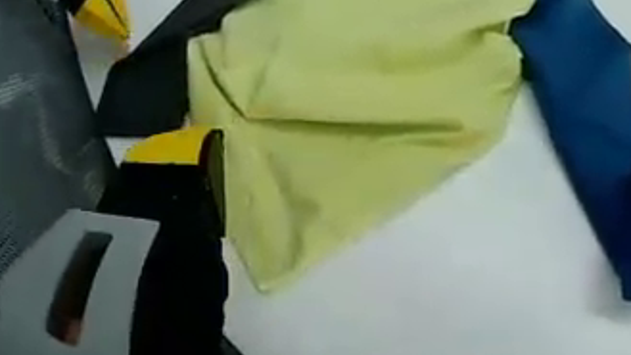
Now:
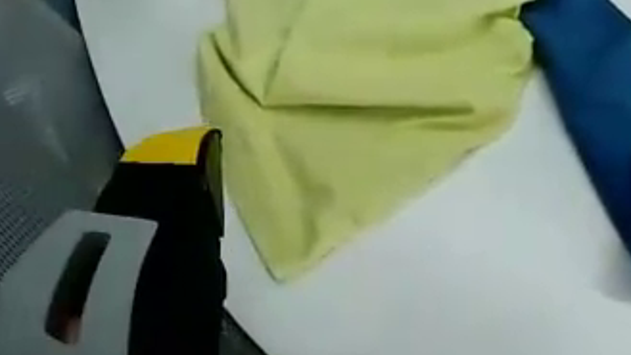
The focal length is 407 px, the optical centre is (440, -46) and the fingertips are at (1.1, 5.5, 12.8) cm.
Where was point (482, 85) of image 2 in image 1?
[470, 101]
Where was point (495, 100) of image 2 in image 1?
[483, 117]
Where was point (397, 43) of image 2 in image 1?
[385, 57]
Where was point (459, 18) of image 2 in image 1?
[448, 32]
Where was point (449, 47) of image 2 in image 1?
[437, 62]
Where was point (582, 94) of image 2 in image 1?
[570, 112]
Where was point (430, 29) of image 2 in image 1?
[418, 44]
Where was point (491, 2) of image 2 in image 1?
[481, 16]
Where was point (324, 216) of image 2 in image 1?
[310, 229]
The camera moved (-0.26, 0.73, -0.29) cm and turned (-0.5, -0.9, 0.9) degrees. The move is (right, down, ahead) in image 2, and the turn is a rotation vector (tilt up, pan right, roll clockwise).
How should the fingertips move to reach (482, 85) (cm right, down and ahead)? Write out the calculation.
Same point in image 1: (470, 101)
Lens distortion: too large to triangulate
Depth by eye ≈ 24.9 cm
Right of the camera ≈ 2.7 cm
Down from the camera ≈ 8.4 cm
Offset = (right, down, depth) - fingertips = (2.7, 8.4, 24.9) - (1.1, 5.5, 12.8) = (1.6, 2.9, 12.1) cm
Between the fingers? no
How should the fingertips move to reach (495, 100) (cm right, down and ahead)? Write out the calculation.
Same point in image 1: (483, 117)
Lens distortion: too large to triangulate
Depth by eye ≈ 23.8 cm
Right of the camera ≈ 3.4 cm
Down from the camera ≈ 9.0 cm
Offset = (right, down, depth) - fingertips = (3.4, 9.0, 23.8) - (1.1, 5.5, 12.8) = (2.3, 3.5, 11.0) cm
Between the fingers? no
